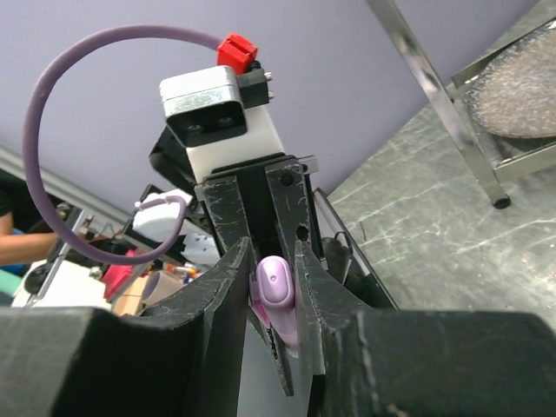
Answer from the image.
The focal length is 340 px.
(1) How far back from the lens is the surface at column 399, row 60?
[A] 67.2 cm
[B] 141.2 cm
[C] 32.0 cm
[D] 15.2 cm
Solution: A
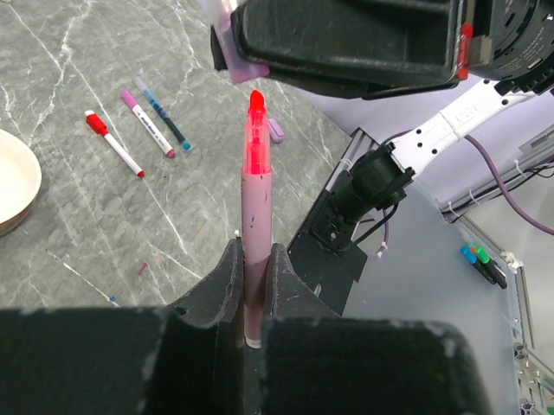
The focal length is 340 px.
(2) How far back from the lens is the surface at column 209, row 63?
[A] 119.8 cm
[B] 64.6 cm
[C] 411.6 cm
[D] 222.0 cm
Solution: B
